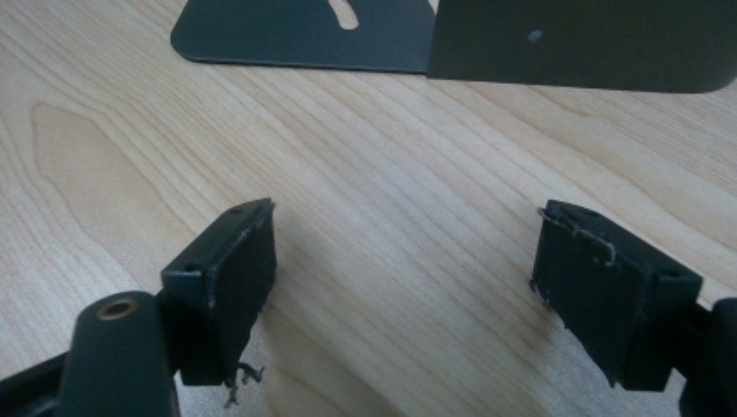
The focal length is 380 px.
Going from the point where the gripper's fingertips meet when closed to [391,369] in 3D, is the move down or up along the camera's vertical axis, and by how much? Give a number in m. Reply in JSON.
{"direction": "down", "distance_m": 0.033}

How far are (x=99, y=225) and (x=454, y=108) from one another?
120 mm

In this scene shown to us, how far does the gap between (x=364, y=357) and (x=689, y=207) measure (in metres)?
0.11

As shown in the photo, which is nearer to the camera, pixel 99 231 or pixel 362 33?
pixel 99 231

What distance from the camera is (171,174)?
0.12m

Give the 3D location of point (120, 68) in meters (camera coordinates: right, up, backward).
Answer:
(-0.095, 0.054, -0.144)

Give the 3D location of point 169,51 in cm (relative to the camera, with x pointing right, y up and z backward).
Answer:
(-7.8, 6.2, -14.8)

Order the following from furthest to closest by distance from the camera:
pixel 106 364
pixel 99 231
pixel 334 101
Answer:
pixel 334 101 → pixel 99 231 → pixel 106 364

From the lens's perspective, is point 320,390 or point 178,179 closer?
point 320,390

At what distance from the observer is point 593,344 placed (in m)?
0.07

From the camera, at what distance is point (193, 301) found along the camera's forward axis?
0.06 metres

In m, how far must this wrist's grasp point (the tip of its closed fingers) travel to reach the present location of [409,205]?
0.008

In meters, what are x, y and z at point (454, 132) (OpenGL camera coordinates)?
(0.029, 0.025, -0.128)

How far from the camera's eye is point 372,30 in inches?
5.94

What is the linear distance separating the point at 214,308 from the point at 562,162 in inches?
4.35

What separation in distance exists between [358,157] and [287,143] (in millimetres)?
25

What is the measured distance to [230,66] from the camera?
0.14 m

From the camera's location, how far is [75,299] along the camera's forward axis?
0.10 metres

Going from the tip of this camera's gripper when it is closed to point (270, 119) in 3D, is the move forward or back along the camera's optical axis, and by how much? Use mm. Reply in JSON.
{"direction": "forward", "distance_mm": 19}

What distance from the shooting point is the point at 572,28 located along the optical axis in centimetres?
11.9

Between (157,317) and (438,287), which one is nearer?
(157,317)

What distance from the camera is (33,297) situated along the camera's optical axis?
0.10 meters

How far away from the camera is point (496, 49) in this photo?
12.7 cm

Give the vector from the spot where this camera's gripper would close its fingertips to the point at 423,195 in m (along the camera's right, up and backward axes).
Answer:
(0.008, 0.010, -0.004)

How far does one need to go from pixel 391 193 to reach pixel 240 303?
5.9cm

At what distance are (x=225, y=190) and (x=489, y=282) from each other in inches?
3.27

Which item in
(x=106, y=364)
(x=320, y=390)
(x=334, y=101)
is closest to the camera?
(x=106, y=364)
